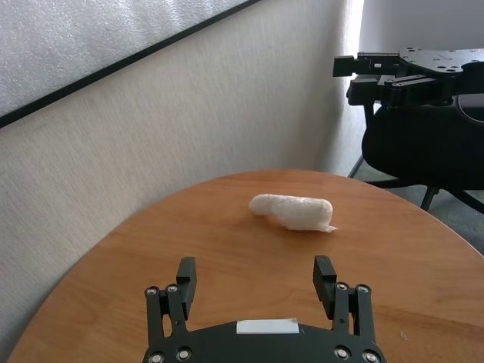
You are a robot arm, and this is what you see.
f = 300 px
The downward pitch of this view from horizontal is 37°.
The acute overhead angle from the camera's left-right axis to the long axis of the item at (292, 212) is 22°.
